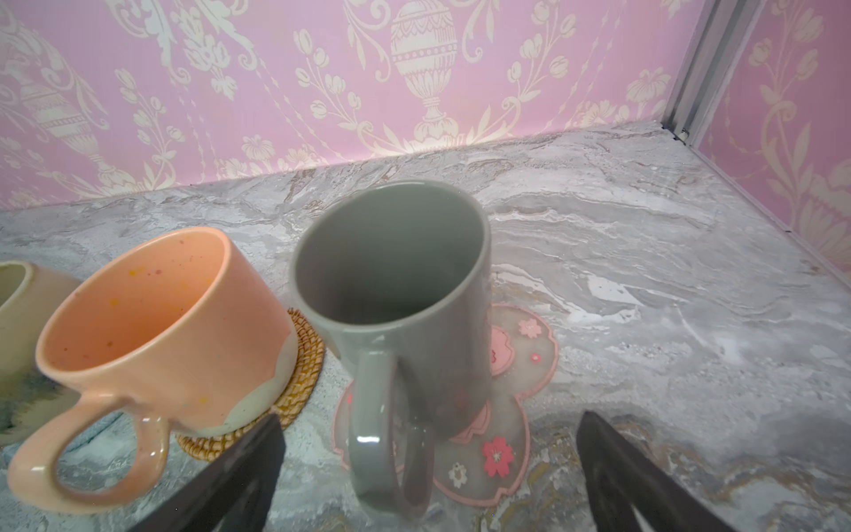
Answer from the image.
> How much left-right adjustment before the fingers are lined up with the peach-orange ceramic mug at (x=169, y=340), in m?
0.110 m left to line up with the peach-orange ceramic mug at (x=169, y=340).
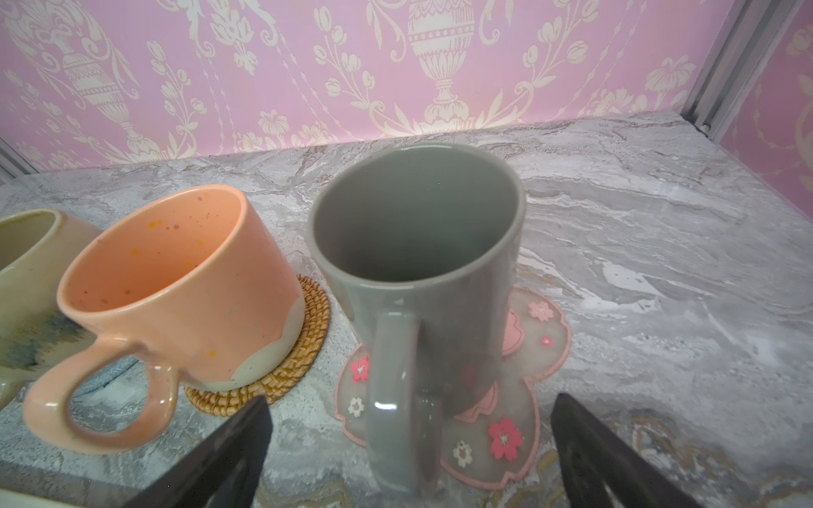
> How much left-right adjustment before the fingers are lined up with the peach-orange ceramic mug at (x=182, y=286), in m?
0.095 m left to line up with the peach-orange ceramic mug at (x=182, y=286).
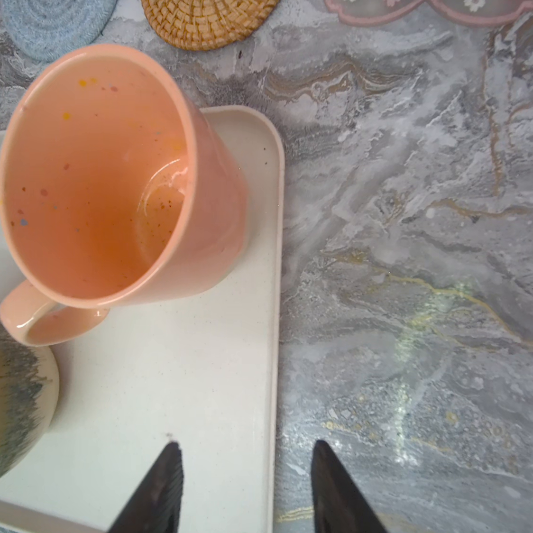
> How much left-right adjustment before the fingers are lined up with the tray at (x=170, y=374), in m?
0.046 m left to line up with the tray at (x=170, y=374).
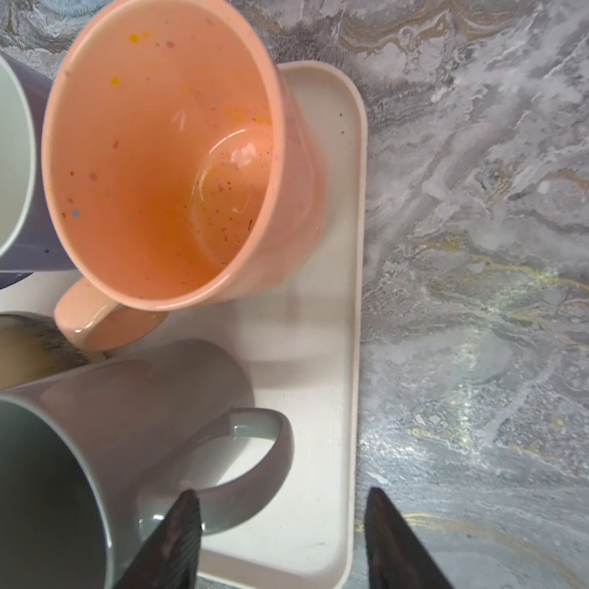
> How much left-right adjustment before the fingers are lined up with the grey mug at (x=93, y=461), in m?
0.054 m left to line up with the grey mug at (x=93, y=461).
